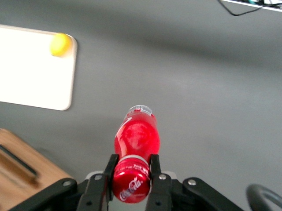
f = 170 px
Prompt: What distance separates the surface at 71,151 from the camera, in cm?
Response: Roughly 61.5 cm.

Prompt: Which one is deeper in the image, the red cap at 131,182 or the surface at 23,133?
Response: The surface at 23,133.

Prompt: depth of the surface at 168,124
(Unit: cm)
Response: Roughly 60.5 cm.

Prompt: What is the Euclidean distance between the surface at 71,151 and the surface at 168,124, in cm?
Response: Roughly 36.5 cm.

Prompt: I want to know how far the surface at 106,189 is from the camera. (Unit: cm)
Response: Roughly 10.4 cm.

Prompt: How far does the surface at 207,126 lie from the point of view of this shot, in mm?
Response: Roughly 603 mm.

